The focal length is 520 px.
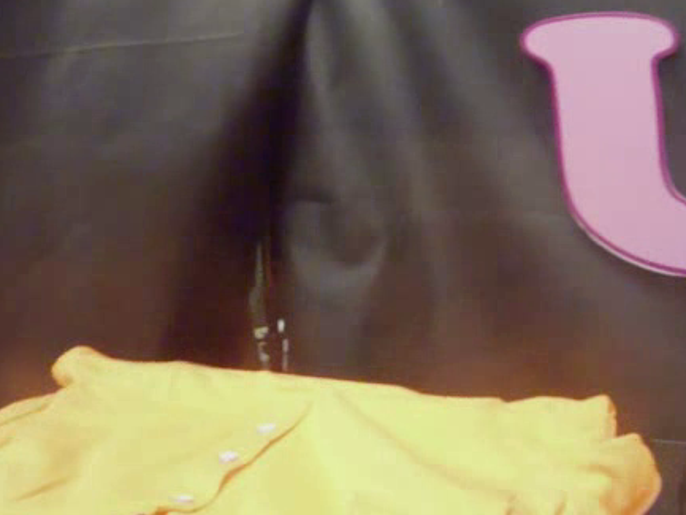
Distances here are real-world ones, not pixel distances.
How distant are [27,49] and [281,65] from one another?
0.262 metres

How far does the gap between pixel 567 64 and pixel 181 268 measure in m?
0.429

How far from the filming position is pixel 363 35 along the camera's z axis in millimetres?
515

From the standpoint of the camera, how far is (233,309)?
553 mm

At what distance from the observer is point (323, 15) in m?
0.532

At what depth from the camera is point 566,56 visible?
0.422 m

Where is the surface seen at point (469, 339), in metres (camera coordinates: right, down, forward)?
(0.128, 0.093, 0.507)

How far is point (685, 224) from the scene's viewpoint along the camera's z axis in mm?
368

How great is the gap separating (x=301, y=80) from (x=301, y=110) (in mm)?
40

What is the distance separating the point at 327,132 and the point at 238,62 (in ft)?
0.421

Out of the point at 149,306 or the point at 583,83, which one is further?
the point at 149,306

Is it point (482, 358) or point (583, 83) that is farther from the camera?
point (482, 358)

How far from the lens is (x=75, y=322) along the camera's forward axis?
0.435 meters

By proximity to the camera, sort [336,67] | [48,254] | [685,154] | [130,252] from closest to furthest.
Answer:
[685,154] < [48,254] < [130,252] < [336,67]

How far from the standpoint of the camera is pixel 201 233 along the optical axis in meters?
0.507

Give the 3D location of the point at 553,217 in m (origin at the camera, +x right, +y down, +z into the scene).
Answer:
(0.188, -0.048, 0.445)

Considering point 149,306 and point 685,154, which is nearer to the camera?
point 685,154

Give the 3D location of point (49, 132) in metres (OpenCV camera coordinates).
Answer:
(-0.258, -0.143, 0.401)

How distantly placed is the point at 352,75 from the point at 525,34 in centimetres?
18.3

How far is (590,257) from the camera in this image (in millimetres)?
425

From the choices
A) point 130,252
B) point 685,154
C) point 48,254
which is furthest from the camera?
point 130,252

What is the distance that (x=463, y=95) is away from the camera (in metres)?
0.479

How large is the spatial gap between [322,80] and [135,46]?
201mm
